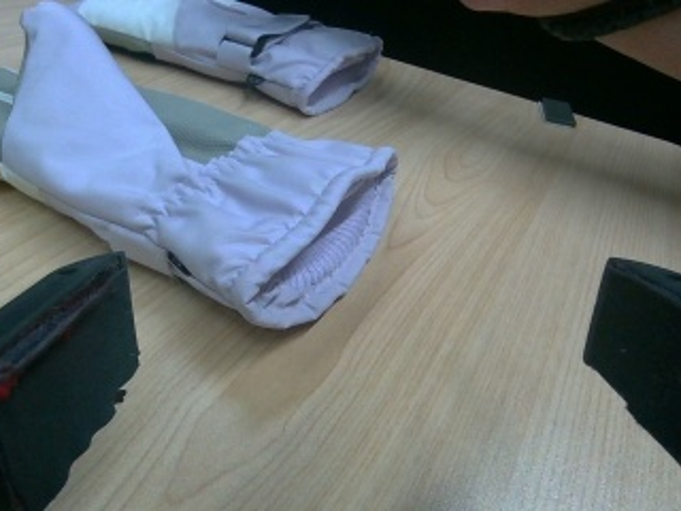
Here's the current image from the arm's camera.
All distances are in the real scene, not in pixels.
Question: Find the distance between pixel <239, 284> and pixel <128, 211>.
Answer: 56mm

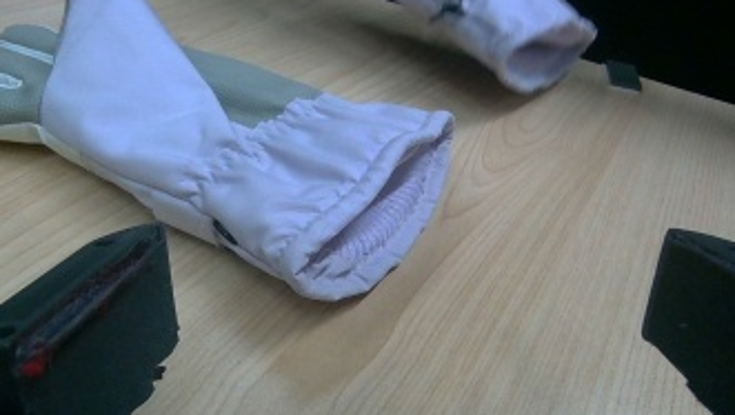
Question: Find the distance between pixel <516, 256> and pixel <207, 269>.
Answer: 116mm

